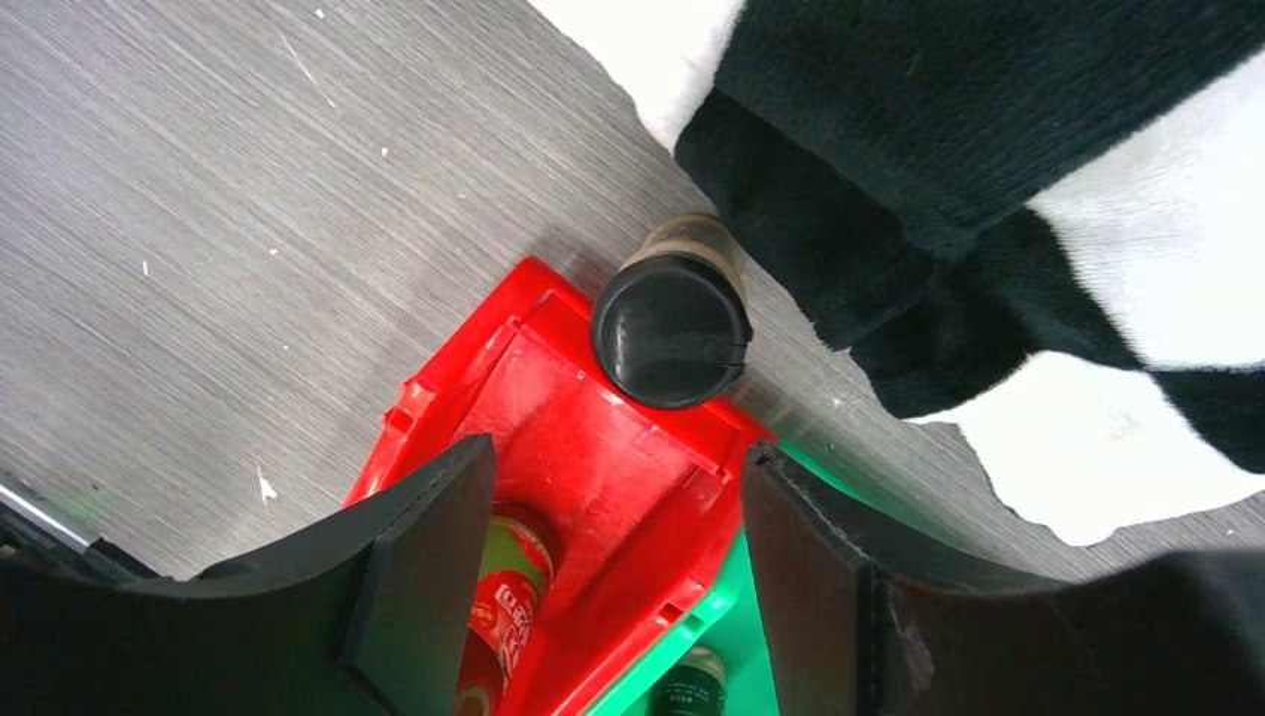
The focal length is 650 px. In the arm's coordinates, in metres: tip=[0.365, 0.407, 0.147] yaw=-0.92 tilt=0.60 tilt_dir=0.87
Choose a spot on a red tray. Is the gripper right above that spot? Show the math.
Red tray: pixel (621, 469)
Where the gripper would land: (626, 408)
Gap right in the image ≈ -0.017 m
Gap up in the image ≈ -0.069 m
Image right, in the arm's axes = (cos(yaw), sin(yaw)) = (cos(-0.92), sin(-0.92)) = (0.606, -0.796)
Image up, in the arm's axes = (-sin(yaw), cos(yaw)) = (0.796, 0.606)
Move = gap right × image right + gap up × image up = -0.017 × (0.606, -0.796) + (-0.069) × (0.796, 0.606) = (-0.065, -0.028) m
New position = tip + move = (0.365, 0.407) + (-0.065, -0.028) = (0.300, 0.379) m
Length of the move = √((-0.065)² + (-0.028)²) = 0.071 m
Lined up (within 0.02 m)? 0.071 ≥ 0.02, so no
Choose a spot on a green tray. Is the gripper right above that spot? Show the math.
Green tray: pixel (740, 630)
Where the gripper would land: (626, 408)
Gap right in the image ≈ 0.041 m
Gap up in the image ≈ -0.153 m
Image right, in the arm's axes = (cos(yaw), sin(yaw)) = (cos(-0.92), sin(-0.92)) = (0.606, -0.796)
Image up, in the arm's axes = (-sin(yaw), cos(yaw)) = (0.796, 0.606)
Move = gap right × image right + gap up × image up = 0.041 × (0.606, -0.796) + (-0.153) × (0.796, 0.606) = (-0.097, -0.125) m
New position = tip + move = (0.365, 0.407) + (-0.097, -0.125) = (0.268, 0.282) m
Length of the move = √((-0.097)² + (-0.125)²) = 0.158 m
Lined up (within 0.02 m)? 0.158 ≥ 0.02, so no
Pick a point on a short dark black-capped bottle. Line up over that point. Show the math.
Short dark black-capped bottle: pixel (670, 312)
Where the gripper would land: (626, 408)
Gap right in the image ≈ 0.011 m
Gap up in the image ≈ 0.027 m
Image right, in the arm's axes = (cos(yaw), sin(yaw)) = (cos(-0.92), sin(-0.92)) = (0.606, -0.796)
Image up, in the arm's axes = (-sin(yaw), cos(yaw)) = (0.796, 0.606)
Move = gap right × image right + gap up × image up = 0.011 × (0.606, -0.796) + 0.027 × (0.796, 0.606) = (0.028, 0.008) m
New position = tip + move = (0.365, 0.407) + (0.028, 0.008) = (0.393, 0.415) m
Length of the move = √(0.028² + 0.008²) = 0.029 m
Lined up already (within 0.02 m)? 0.029 ≥ 0.02, so no
